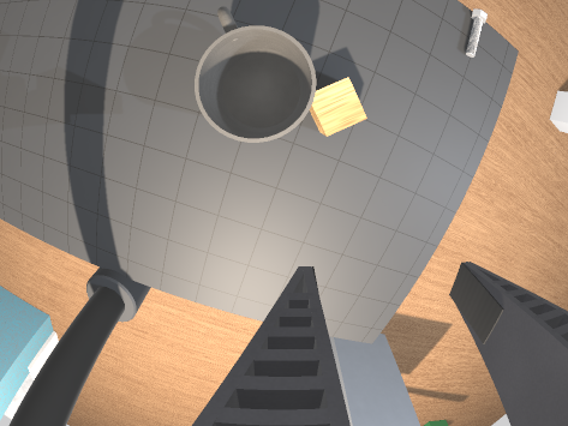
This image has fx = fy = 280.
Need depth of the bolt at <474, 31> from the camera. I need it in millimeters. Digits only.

235

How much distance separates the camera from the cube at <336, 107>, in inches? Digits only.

9.7

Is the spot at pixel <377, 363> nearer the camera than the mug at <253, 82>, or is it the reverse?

mug at <253, 82>

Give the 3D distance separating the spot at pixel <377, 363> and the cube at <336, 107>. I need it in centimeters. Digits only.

146.0

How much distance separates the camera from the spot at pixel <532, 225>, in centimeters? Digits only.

132.1

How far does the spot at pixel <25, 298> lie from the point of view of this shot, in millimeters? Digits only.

1437

